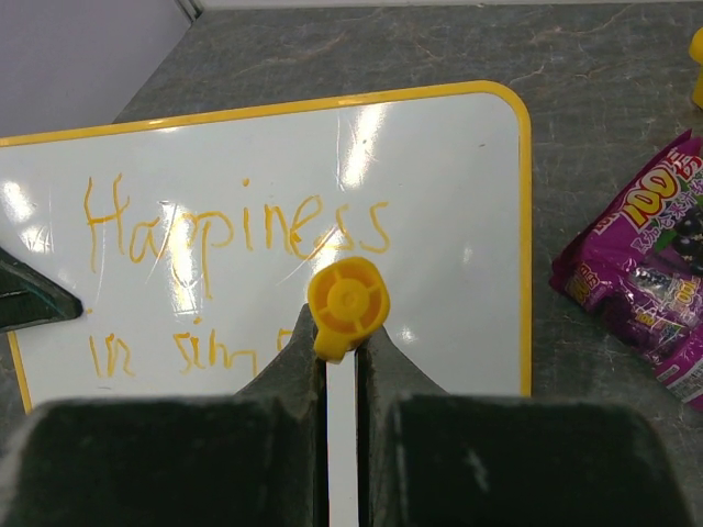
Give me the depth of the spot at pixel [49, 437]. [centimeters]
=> Around 3.3cm
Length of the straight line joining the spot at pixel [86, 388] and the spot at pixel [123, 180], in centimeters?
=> Around 15.0cm
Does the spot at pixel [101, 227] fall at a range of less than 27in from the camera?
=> Yes
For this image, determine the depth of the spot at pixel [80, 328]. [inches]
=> Around 11.6in
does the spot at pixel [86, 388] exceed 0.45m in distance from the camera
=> No
